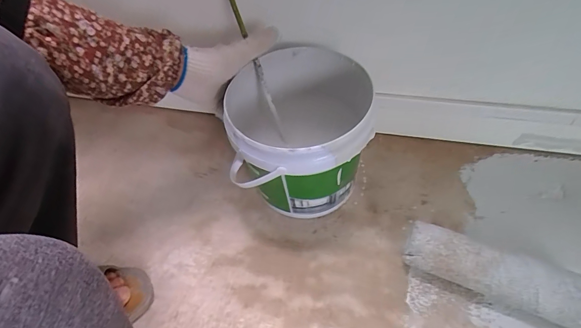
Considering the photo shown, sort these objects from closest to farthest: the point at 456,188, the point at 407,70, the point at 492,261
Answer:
the point at 492,261
the point at 407,70
the point at 456,188

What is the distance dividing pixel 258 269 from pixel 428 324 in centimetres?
23.6

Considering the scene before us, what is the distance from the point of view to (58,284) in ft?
0.49

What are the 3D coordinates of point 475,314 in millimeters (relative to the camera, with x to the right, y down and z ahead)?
(238, 192, 437)

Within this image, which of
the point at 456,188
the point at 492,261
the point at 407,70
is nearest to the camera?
the point at 492,261

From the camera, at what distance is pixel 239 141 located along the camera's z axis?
1.361 feet

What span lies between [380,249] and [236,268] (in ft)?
0.70

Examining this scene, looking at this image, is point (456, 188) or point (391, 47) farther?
point (456, 188)

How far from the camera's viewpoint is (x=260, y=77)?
48.7 cm

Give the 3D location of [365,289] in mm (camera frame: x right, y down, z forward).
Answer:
(102, 171, 462)

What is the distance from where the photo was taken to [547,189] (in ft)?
1.71

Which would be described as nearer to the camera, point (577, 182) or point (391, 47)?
point (391, 47)

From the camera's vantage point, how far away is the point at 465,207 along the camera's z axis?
1.704 ft

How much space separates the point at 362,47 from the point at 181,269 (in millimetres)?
402

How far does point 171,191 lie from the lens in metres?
0.59

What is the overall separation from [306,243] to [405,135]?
26.5cm

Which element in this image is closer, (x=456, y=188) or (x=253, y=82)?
(x=253, y=82)

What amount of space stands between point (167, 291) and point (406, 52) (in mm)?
462

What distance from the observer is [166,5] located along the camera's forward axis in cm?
55.3

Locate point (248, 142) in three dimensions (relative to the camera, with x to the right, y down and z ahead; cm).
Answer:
(-5.1, -2.5, 40.3)

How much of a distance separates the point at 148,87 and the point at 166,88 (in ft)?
0.06

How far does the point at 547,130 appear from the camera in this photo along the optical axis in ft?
1.73

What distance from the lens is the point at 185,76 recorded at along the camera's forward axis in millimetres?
417
